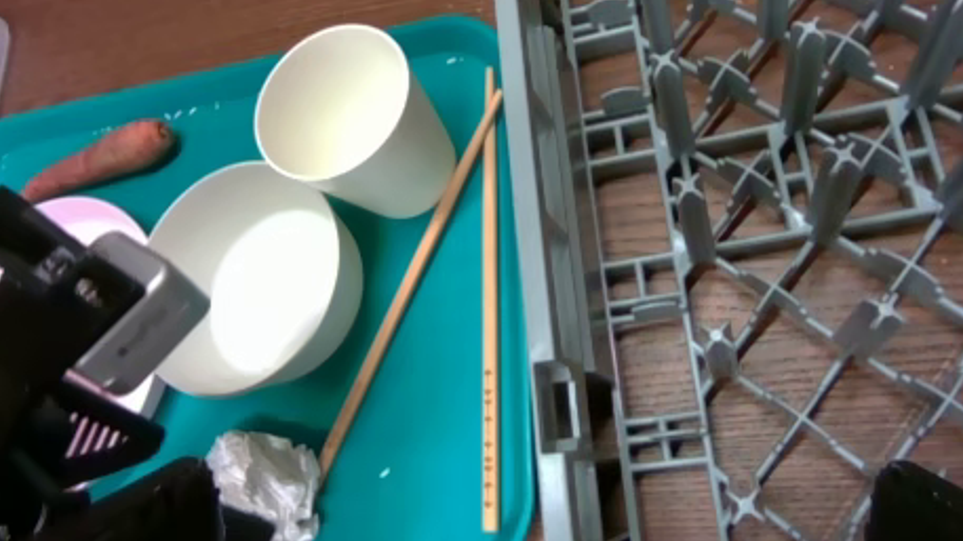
To push the white cup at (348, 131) toward the gripper, which side of it should your hand go on, right or left, as seen from the camera? -> left
Reading the camera's view from left to right, is the gripper reached before the white cup? -> no
The carrot should sit in the middle of the final image. Trimming is not allowed, only adding canvas: which side, left or right? -> left
